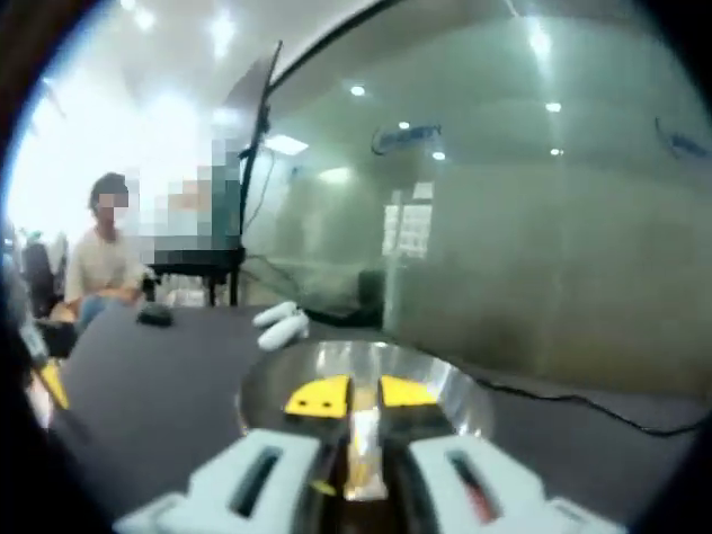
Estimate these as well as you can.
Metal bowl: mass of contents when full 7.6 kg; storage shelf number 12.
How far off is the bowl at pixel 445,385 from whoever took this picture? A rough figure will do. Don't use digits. two hundred three millimetres
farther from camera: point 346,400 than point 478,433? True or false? false
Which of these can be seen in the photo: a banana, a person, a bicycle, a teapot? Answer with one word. Person
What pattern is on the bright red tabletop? The tabletop is not red; it is dark grey and looks plain.
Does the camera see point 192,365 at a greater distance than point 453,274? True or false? false
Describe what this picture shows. A gripper with white and yellow parts holds a small packet-like item over a shiny metal bowl on a dark table, with a glass wall behind and a person sitting at the left.
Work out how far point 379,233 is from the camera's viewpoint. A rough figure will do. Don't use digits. six hundred sixty-one millimetres
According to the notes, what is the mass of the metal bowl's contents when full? The mass of the bowl's contents when full is 7.6 kg.
